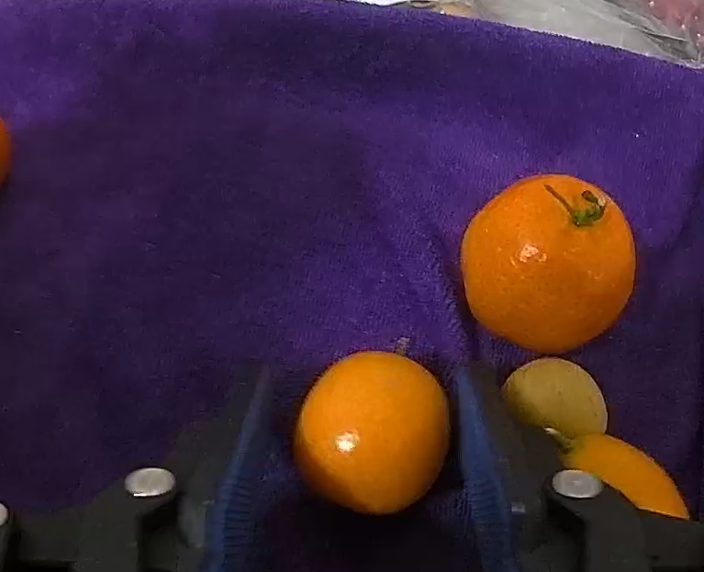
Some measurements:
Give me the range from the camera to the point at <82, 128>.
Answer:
From the lens, the point at <82, 128> is about 0.181 meters away.
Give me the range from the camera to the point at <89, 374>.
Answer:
From the lens, the point at <89, 374> is about 0.135 meters away.
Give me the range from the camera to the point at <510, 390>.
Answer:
From the lens, the point at <510, 390> is about 0.117 meters away.
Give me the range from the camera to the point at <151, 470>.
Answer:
From the lens, the point at <151, 470> is about 0.082 meters away.
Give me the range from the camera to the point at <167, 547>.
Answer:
From the lens, the point at <167, 547> is about 0.072 meters away.
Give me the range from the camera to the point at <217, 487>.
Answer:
From the lens, the point at <217, 487> is about 0.080 meters away.
